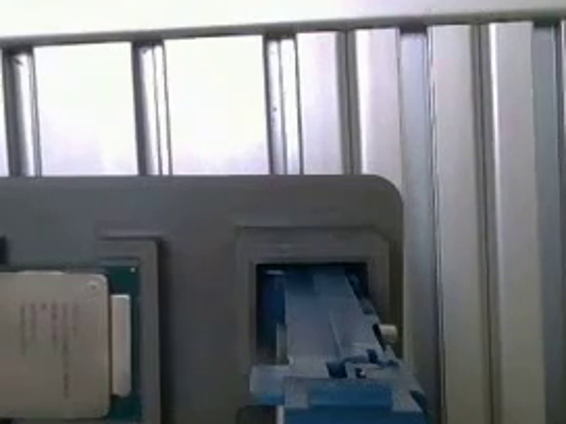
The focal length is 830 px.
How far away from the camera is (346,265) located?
0.226m

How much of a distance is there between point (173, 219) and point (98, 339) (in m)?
0.040

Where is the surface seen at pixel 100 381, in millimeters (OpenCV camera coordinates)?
(-51, 47, 231)

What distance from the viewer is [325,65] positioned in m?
0.247

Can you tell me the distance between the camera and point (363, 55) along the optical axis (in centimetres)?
24.8

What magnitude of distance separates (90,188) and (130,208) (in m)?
0.013

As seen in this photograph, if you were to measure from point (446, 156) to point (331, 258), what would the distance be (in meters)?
0.053

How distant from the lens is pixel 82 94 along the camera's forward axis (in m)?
0.245

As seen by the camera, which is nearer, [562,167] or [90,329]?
[90,329]

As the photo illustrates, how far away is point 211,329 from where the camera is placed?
0.240 meters

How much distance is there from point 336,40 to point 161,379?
0.370 feet

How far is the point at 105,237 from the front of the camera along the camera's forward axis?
238 mm

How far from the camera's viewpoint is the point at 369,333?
172mm

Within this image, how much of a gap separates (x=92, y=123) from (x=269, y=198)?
58 mm

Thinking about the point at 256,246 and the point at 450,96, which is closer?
the point at 256,246

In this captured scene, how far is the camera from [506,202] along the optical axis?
25.2 cm

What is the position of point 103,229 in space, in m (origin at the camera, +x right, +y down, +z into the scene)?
(-0.052, 0.005, 0.239)

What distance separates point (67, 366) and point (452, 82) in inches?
5.50

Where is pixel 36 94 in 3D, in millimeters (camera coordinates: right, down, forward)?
(-74, -35, 245)

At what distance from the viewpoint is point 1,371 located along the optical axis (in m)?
0.229
